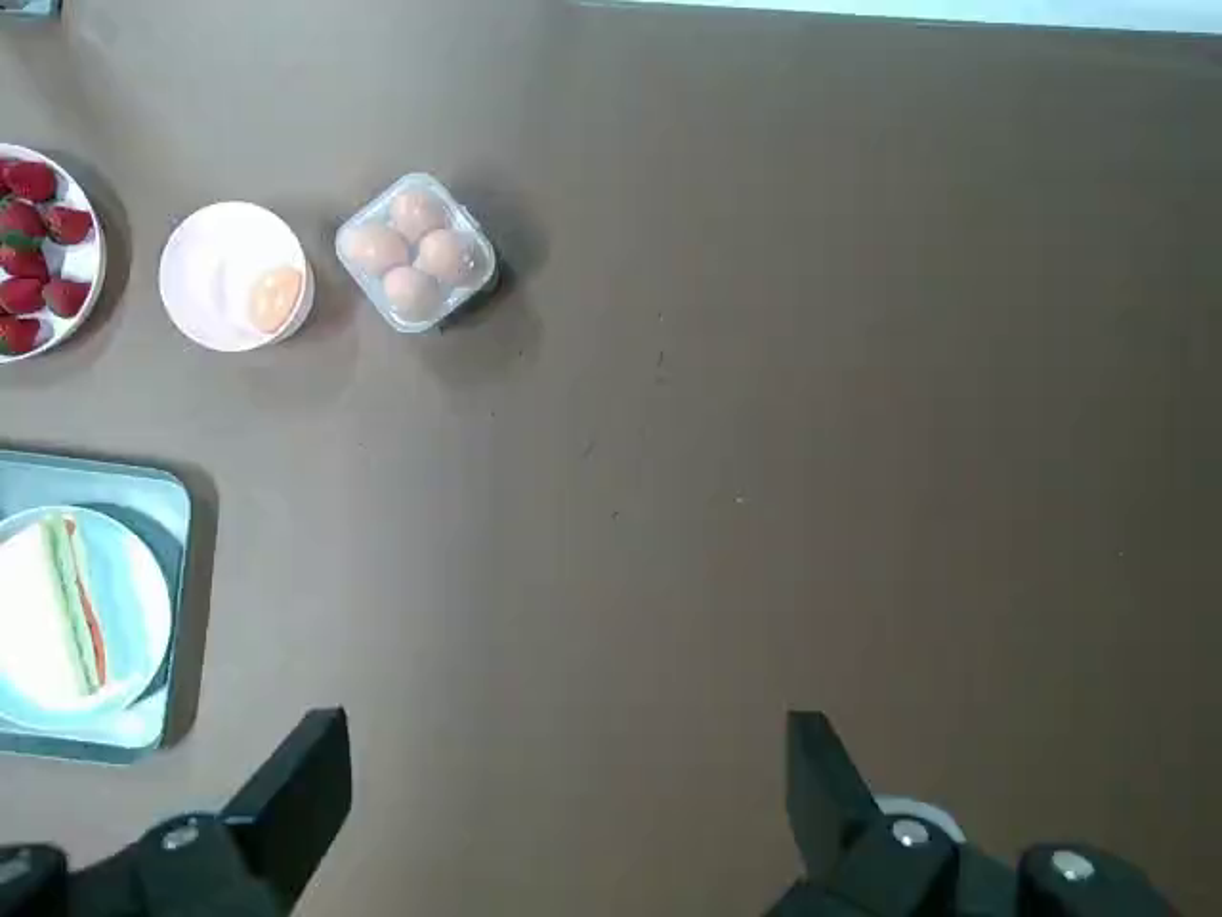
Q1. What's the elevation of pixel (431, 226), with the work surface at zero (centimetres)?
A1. 4.7

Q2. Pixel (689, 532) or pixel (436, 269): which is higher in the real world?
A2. pixel (436, 269)

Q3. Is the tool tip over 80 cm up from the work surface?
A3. no

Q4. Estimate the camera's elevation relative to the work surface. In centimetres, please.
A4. 61.9

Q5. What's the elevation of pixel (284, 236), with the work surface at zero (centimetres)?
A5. 2.6

